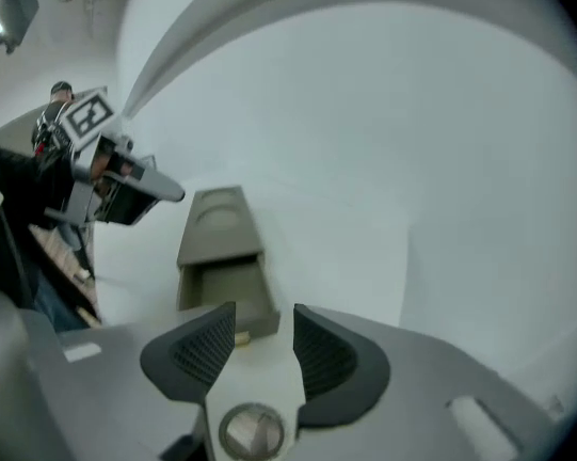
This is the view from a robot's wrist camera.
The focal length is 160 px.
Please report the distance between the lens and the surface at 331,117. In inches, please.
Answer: 15.0 inches
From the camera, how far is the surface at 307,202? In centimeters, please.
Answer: 47.7 centimeters
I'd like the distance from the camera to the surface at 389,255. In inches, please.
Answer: 12.5 inches
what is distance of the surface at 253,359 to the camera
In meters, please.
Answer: 0.158 meters
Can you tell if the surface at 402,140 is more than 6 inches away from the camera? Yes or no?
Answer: yes
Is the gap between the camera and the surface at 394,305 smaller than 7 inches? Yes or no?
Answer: no
